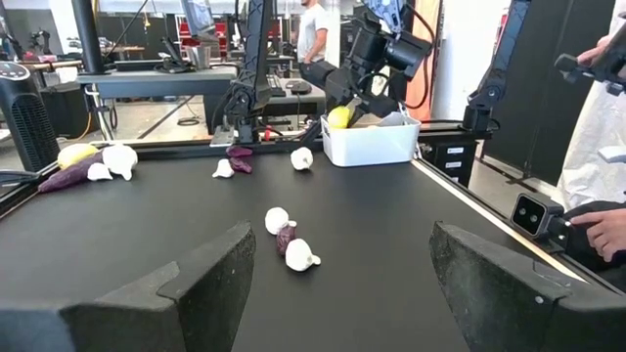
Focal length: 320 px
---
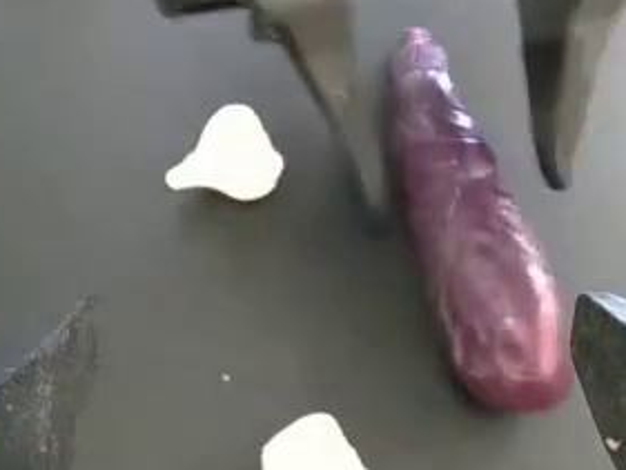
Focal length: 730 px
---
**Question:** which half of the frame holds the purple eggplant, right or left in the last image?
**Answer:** right

